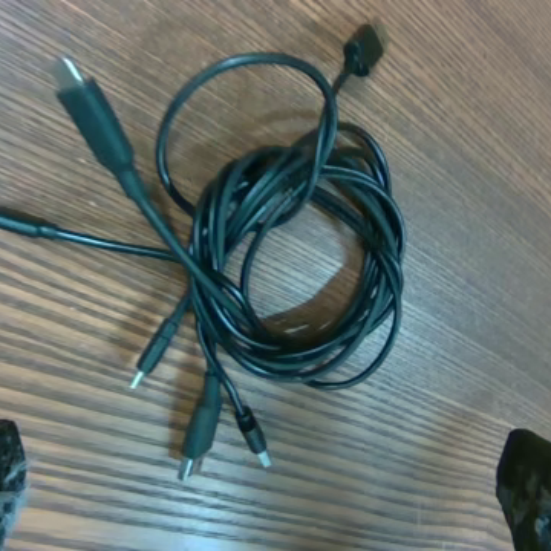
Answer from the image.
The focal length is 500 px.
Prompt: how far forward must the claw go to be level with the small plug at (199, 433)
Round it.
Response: 9 cm along the approach axis.

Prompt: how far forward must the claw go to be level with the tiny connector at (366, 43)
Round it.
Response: 15 cm along the approach axis.

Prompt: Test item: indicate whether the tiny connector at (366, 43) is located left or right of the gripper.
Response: Right for the tiny connector at (366, 43).

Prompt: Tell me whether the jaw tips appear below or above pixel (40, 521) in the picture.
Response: The jaw tips appear above pixel (40, 521) in the picture.

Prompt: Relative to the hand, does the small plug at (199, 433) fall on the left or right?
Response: I'd say left.

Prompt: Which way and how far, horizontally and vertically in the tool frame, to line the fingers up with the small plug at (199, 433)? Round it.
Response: In the gripper frame, pointing the fingers straight at the small plug at (199, 433) calls for a shift of 3 cm to the left and 8 cm down.

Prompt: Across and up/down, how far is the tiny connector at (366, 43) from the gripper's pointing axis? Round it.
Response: Go 4 cm to the right and 7 cm up.

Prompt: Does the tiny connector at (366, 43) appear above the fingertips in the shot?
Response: Yes.

